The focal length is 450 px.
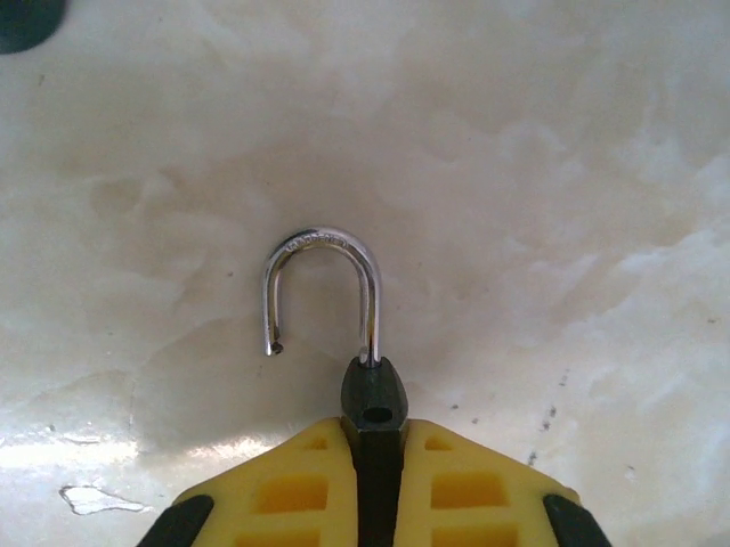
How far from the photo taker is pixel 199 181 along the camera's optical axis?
92 millimetres

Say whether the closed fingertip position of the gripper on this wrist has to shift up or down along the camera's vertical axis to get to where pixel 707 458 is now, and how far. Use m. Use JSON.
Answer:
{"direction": "down", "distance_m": 0.027}

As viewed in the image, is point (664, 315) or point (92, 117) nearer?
point (92, 117)

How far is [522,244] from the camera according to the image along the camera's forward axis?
11.6 centimetres

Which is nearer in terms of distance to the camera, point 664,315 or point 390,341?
point 390,341

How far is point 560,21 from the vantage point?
107 millimetres

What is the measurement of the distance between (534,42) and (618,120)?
3.2 centimetres

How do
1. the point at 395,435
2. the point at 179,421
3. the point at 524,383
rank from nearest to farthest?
the point at 395,435, the point at 179,421, the point at 524,383

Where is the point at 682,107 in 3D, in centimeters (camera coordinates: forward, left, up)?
(12.1, -8.7, 4.7)

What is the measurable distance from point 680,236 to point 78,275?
0.511ft

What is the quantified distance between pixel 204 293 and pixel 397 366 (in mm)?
49

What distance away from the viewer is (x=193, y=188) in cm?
9.2

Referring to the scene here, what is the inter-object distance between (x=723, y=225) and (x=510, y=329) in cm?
7.7

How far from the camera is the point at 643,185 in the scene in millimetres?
123

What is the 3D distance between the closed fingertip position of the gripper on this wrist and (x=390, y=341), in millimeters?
27

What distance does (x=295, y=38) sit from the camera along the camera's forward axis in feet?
0.301

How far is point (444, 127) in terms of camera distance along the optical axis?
104mm

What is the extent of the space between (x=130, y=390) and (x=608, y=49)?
0.458ft

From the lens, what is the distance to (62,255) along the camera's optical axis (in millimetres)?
88

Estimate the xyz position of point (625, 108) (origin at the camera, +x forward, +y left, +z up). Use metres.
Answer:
(0.116, -0.068, 0.045)

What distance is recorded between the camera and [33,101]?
8.2 cm

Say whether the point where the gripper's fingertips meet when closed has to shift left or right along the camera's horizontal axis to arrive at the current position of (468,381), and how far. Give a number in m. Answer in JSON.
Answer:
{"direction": "right", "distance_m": 0.027}

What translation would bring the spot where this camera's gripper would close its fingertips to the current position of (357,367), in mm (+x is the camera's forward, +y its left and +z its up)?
(7, 2, 15)

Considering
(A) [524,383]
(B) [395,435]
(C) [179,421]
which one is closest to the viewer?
(B) [395,435]

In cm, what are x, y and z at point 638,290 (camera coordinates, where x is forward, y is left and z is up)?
(13.0, -7.9, -0.3)

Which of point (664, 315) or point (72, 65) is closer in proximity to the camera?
point (72, 65)

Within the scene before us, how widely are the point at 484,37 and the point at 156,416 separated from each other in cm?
11.4
